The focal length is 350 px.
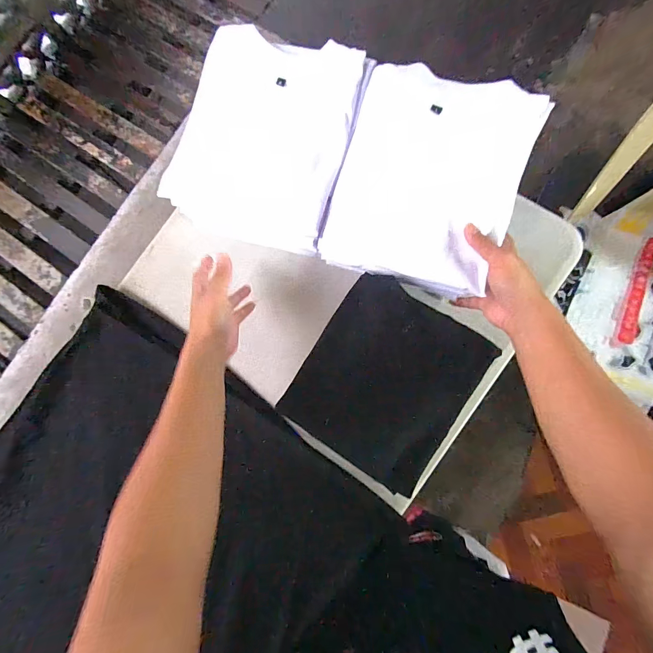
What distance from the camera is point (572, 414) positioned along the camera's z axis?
354mm

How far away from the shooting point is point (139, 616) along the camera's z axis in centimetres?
26.8

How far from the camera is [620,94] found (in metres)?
1.45

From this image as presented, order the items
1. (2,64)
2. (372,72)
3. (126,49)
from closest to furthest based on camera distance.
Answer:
(372,72) → (2,64) → (126,49)

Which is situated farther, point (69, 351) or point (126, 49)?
point (126, 49)

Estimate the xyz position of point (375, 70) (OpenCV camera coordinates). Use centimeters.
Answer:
(6.4, -33.3, 45.7)

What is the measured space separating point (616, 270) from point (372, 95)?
751 millimetres

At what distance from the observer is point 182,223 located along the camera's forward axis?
586mm

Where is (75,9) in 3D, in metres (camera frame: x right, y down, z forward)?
(-1.255, -1.584, 1.748)

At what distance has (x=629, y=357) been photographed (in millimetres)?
805

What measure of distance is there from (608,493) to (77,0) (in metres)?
2.70

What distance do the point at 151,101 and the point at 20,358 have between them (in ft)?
4.55

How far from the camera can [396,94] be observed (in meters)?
0.46

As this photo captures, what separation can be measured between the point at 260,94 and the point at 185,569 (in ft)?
1.86

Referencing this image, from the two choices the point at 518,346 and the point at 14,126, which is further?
the point at 14,126

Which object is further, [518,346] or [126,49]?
[126,49]

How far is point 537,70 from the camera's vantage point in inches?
59.59

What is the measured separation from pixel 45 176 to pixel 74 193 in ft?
0.51

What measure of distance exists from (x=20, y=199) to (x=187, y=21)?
1.22 meters

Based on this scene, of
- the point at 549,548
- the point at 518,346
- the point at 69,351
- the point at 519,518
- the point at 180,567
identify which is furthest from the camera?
the point at 519,518

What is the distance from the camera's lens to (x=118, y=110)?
1789 millimetres

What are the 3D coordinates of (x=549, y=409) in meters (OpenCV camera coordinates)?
(0.236, 0.088, 0.371)

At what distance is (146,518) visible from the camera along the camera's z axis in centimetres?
31.3
